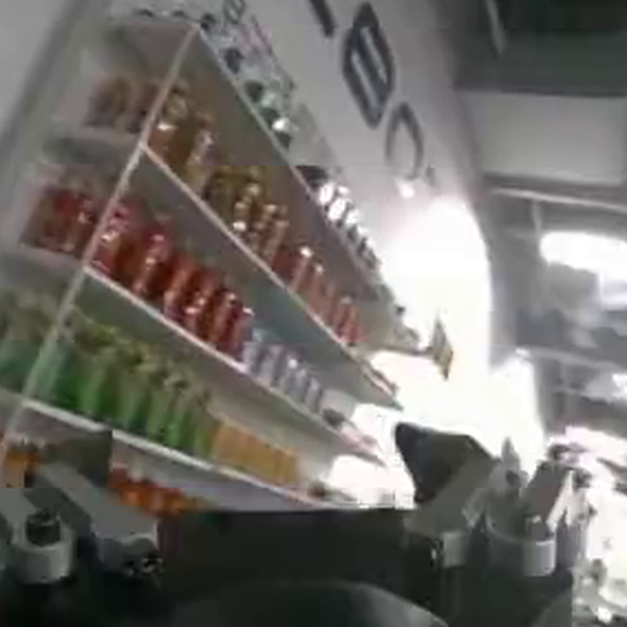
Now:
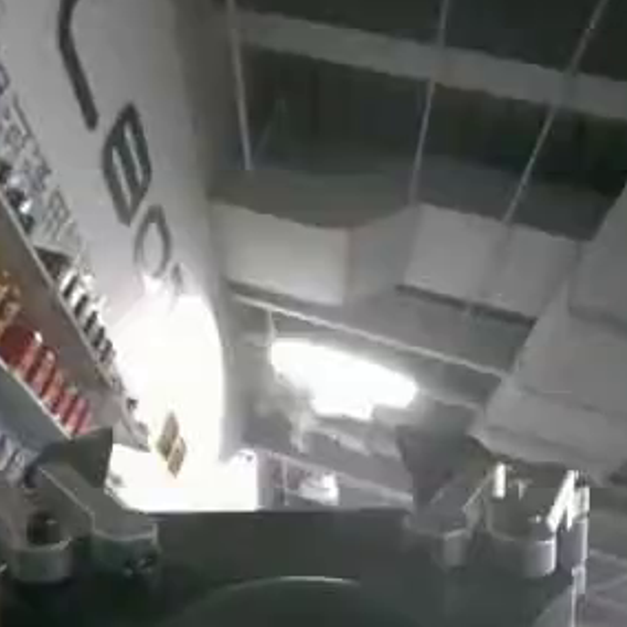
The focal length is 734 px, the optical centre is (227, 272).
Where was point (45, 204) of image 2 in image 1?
[294, 119]
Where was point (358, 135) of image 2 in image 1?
out of view
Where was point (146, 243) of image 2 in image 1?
[397, 145]
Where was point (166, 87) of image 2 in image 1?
out of view
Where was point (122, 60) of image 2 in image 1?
out of view
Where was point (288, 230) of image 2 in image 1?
[553, 108]
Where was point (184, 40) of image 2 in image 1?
out of view
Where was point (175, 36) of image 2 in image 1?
out of view
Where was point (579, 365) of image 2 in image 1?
out of view
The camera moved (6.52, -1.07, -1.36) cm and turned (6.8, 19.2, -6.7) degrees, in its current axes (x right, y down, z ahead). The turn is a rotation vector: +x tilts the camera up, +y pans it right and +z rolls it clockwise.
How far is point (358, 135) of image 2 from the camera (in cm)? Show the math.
Match in image 1: out of view, so can't triangulate
Depth by eye ≈ 494.9 cm
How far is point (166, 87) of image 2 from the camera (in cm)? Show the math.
Match in image 1: out of view, so can't triangulate
Depth by eye ≈ 379.3 cm
